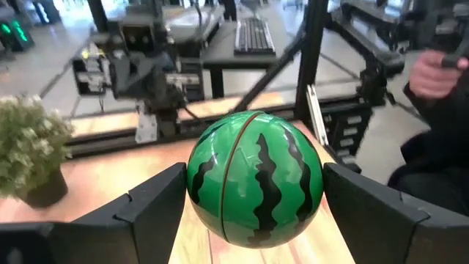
(1) Measured against the ball, does the bushy potted plant sit left or right in the frame? Return JSON.
Solution: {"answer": "left"}
(2) To get the ball over to the bushy potted plant, would it have to move closer to the camera or farther from the camera? Return JSON.
Solution: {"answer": "farther"}
